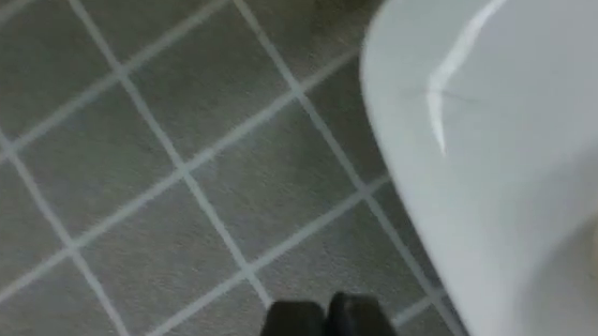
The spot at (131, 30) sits 33.3 cm from the camera.
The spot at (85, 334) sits 33.8 cm from the camera.
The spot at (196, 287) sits 33.2 cm from the camera.
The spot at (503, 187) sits 31.0 cm from the camera.
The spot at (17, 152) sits 34.0 cm from the camera.
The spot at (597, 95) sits 30.7 cm from the camera.
